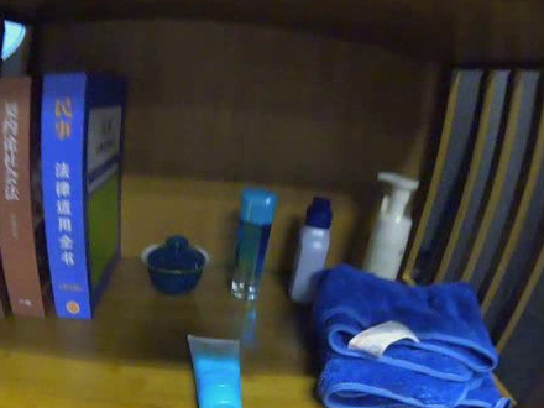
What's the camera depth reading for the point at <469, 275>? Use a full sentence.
Seen from the camera, the point at <469, 275> lies at a depth of 40.6 centimeters.
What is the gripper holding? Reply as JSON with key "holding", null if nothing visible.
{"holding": null}
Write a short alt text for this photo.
Books, bottles and a towel on a wooden shelf
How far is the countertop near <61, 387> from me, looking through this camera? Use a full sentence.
The distance from the camera to the countertop near <61, 387> is 25.5 centimeters.
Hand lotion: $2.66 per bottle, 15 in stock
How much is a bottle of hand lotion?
A bottle of hand lotion costs $2.66.
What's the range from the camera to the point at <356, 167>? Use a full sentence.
From where the picture was taken, the point at <356, 167> is about 51.7 centimeters away.
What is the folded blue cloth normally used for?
It looks like a towel, which is normally used for drying or wiping things.
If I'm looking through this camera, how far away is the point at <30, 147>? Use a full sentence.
The camera is separated from the point at <30, 147> by 29.6 centimeters.
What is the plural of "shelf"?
Shelves
